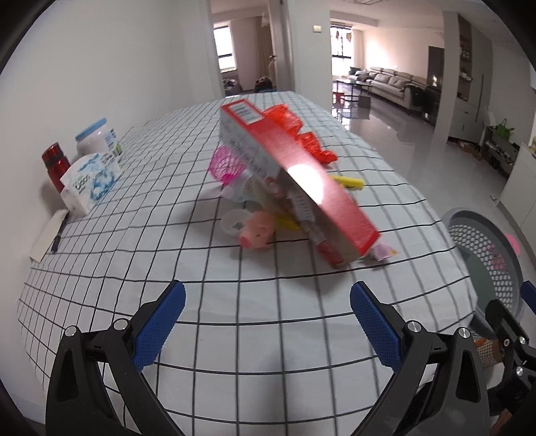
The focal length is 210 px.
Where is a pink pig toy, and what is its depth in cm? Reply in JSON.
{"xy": [255, 233], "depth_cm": 21.0}
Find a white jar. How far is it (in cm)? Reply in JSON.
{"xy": [103, 143], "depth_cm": 42.1}
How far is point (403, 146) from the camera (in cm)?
199.6
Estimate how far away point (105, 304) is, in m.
0.183
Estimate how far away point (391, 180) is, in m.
0.301
